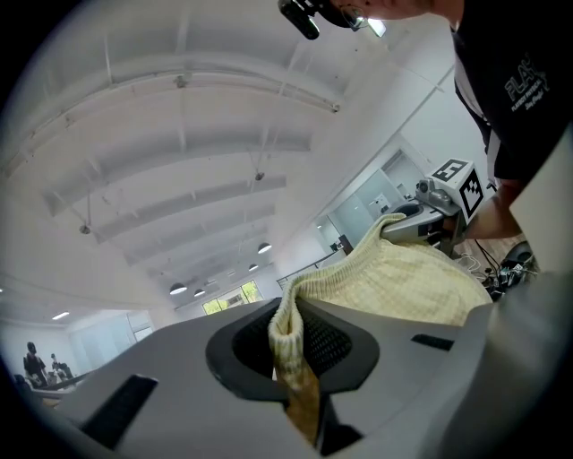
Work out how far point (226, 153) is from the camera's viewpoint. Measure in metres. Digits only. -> 2.28
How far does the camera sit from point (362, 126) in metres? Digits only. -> 2.14
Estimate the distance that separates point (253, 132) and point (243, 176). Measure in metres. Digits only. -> 1.26
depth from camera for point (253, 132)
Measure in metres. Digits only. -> 2.32
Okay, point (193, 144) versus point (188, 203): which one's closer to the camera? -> point (193, 144)
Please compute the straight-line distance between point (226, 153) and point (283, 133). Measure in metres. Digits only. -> 1.34
